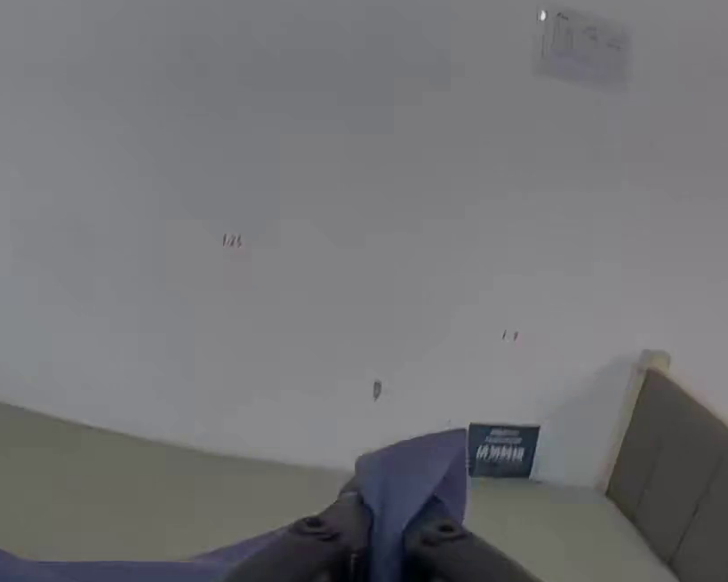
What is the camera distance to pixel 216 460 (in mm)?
1039

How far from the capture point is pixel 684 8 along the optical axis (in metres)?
0.892

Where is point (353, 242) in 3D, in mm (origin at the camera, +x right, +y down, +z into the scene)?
(-22, -98, 1007)

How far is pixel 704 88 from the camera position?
93.9 centimetres

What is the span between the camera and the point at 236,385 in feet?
3.509

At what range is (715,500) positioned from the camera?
0.676 m

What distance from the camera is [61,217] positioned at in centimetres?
97.8

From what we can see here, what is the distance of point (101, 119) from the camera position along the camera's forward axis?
933 millimetres

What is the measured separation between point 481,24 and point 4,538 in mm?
1293

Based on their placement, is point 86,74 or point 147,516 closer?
point 147,516

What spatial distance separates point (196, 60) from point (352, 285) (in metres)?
0.559

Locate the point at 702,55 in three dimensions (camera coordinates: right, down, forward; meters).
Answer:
(0.786, -0.551, 0.919)

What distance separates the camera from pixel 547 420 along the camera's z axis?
1.113 metres

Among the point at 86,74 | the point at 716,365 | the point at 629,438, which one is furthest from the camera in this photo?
the point at 716,365

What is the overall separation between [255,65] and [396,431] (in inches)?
32.73

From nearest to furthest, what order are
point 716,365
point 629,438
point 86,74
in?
point 86,74 < point 629,438 < point 716,365

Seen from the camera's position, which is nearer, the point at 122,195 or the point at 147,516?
the point at 147,516

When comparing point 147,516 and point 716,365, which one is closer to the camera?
point 147,516

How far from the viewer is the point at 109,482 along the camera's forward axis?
0.877m

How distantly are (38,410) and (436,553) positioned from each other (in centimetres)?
130.6

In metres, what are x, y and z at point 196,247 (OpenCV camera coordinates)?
(-0.345, -0.088, 1.001)

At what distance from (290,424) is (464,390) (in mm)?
393

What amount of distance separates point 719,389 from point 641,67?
0.859 metres
